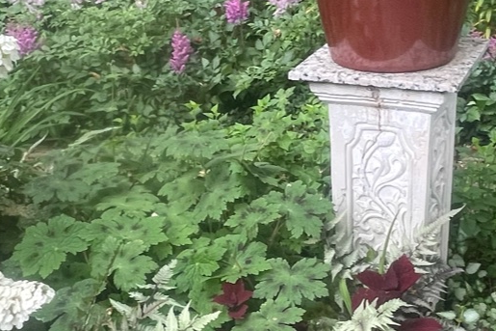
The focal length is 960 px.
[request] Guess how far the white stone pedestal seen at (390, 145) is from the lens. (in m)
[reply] About 2.04 metres
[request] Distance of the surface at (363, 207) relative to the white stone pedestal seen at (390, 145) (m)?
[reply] About 0.18 metres
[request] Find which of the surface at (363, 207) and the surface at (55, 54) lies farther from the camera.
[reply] The surface at (55, 54)
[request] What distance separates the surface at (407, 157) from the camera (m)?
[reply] About 2.04 metres
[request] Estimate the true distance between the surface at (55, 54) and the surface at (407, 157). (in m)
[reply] About 1.46 metres
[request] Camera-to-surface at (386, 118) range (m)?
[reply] About 2.01 metres
